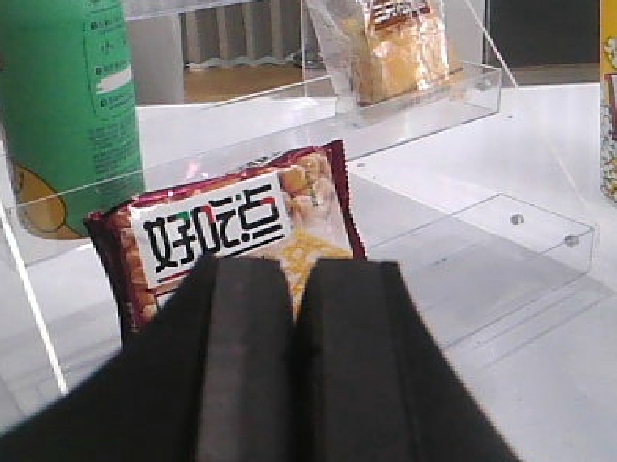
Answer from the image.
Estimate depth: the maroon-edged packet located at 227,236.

about 37.2 cm

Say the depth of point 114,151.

about 37.5 cm

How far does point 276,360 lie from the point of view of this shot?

about 9.4 cm

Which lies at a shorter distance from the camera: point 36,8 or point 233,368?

point 233,368

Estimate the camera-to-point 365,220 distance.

about 61.9 cm

